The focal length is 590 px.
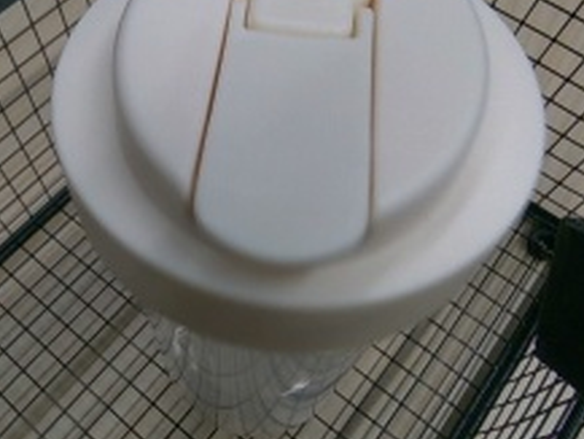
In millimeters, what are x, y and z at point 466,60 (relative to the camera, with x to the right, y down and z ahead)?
(26, -24, 92)

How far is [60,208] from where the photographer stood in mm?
275

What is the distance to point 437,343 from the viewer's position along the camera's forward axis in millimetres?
270

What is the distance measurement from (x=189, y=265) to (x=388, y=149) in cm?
3.2

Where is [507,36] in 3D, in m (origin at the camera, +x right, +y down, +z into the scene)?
(0.037, -0.032, 0.107)

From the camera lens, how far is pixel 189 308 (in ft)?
0.292

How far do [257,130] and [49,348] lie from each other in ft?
0.678

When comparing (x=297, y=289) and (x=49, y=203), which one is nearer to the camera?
(x=297, y=289)

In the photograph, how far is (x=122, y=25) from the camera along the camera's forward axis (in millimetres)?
90

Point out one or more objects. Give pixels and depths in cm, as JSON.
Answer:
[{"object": "cup", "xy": [300, 127], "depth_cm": 8.4}]

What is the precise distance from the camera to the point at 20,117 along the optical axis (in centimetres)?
30.0

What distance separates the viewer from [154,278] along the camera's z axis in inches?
3.38

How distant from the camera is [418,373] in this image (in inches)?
10.38

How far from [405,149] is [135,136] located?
38 millimetres

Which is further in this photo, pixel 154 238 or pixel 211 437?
pixel 211 437

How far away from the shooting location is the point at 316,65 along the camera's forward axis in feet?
0.292

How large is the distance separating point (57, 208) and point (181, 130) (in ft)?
0.708
